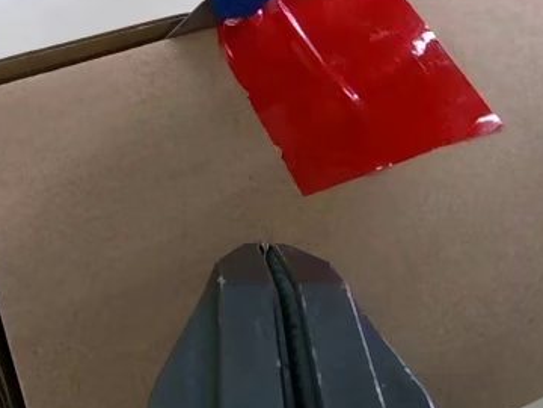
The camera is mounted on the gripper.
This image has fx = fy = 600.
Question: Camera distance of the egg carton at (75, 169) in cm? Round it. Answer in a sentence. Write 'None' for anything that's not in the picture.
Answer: None

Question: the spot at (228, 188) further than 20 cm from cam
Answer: no

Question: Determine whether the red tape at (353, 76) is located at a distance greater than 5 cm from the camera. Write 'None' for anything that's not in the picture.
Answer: yes

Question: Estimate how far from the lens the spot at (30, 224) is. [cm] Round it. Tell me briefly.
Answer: Roughly 10 cm from the viewpoint.

